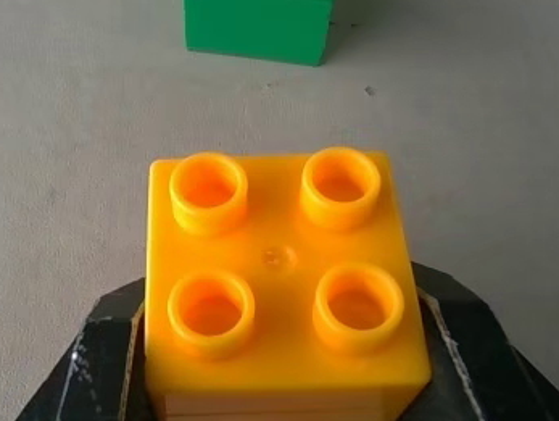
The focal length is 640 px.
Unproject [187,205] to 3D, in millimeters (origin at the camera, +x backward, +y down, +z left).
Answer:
(-76, -1, 11)

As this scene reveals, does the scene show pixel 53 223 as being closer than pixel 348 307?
No

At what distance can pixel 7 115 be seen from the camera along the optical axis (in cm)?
12.7

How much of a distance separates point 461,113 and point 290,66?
0.119ft

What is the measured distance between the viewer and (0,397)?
9.7cm

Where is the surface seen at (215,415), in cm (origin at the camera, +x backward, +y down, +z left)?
(-7.5, 2.5, 0.8)

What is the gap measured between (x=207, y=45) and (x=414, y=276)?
0.08 metres

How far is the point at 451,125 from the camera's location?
0.13 metres

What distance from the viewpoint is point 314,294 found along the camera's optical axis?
2.96 inches

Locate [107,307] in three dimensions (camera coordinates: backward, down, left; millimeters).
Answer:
(-83, 13, 23)

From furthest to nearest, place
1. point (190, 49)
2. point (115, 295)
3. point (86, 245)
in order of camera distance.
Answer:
1. point (190, 49)
2. point (86, 245)
3. point (115, 295)

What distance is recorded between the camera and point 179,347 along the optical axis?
0.233 feet

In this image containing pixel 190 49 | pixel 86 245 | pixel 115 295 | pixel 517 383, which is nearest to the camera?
pixel 517 383

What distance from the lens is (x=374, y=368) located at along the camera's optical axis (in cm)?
7.1

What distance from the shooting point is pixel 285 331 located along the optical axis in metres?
0.07

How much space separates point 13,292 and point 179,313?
0.171 feet

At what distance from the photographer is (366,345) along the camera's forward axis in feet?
0.23

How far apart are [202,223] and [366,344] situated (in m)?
0.02

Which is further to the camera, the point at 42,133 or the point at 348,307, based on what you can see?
the point at 42,133

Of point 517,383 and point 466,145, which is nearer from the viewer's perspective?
point 517,383

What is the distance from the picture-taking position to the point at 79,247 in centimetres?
11.2
